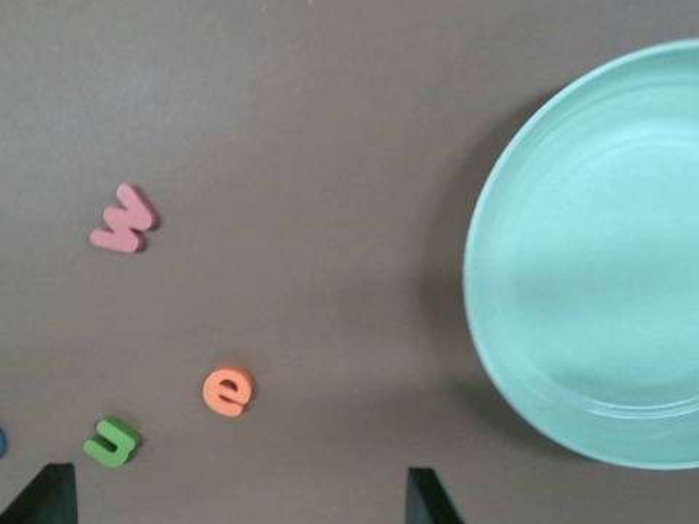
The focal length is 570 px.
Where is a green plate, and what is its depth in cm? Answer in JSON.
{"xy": [605, 258], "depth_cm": 27.6}
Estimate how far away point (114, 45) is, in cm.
28.4
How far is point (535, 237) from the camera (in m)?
0.276
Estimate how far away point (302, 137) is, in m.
0.284
